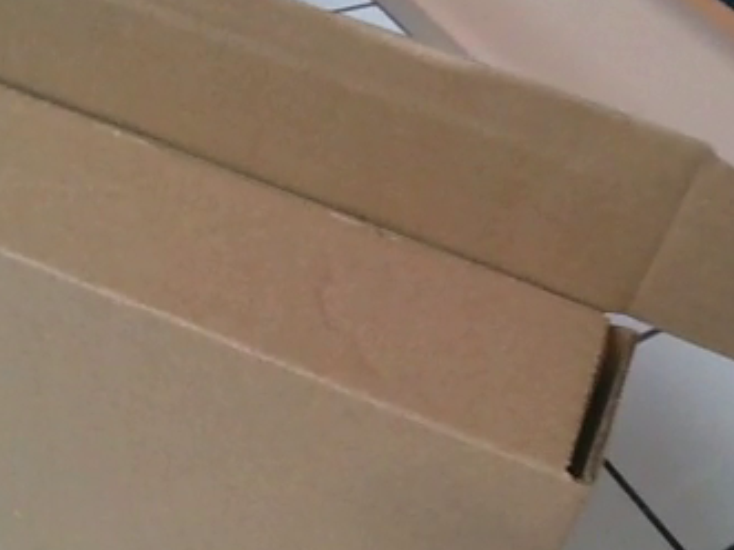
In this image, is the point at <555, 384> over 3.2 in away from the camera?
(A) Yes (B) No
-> (A)
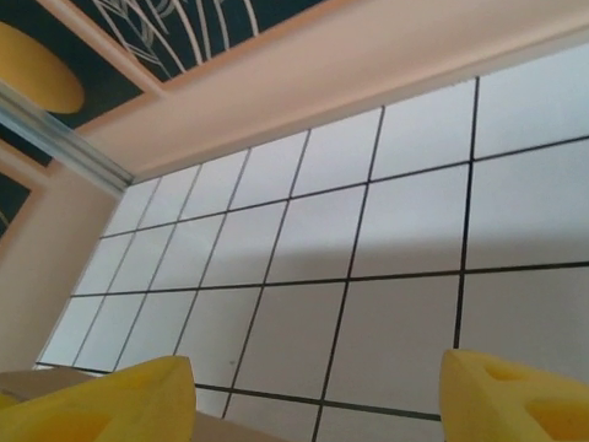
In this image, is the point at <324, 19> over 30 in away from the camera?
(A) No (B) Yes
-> (A)
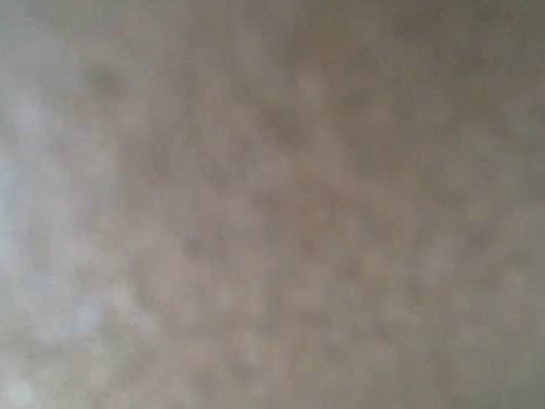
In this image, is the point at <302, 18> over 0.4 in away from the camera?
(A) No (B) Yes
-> (B)
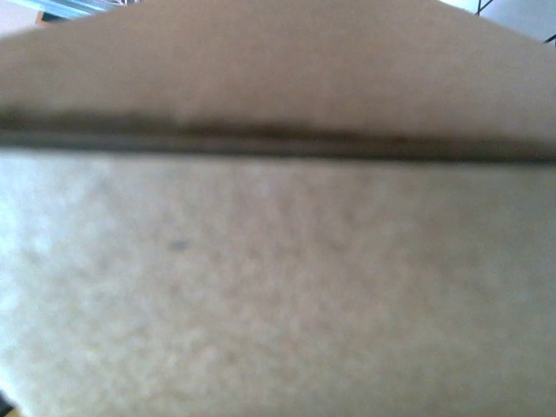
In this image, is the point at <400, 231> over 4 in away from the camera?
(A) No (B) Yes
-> (A)
